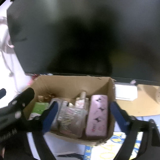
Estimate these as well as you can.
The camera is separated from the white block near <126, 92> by 26 centimetres.
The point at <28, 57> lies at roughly 28 centimetres from the camera.
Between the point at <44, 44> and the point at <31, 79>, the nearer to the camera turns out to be the point at <44, 44>.
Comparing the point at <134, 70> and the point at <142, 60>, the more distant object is the point at <134, 70>.
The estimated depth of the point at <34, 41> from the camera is 21 centimetres.
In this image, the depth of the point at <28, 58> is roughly 28 centimetres.
